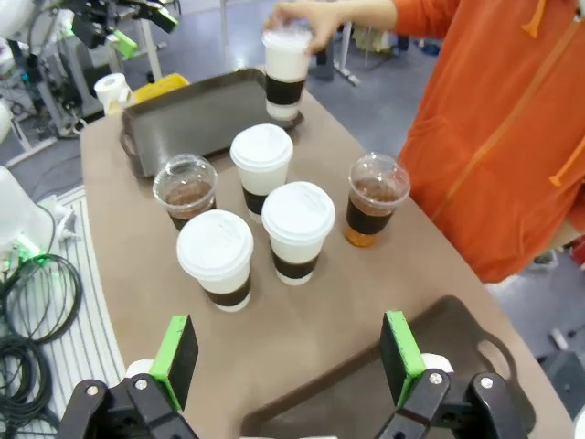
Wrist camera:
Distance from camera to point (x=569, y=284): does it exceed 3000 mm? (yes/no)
no
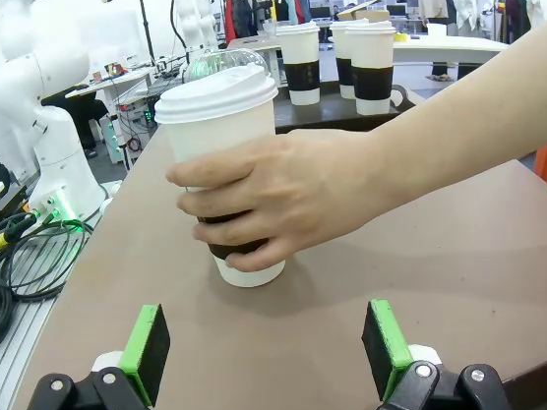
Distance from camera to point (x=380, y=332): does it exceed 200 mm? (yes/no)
no
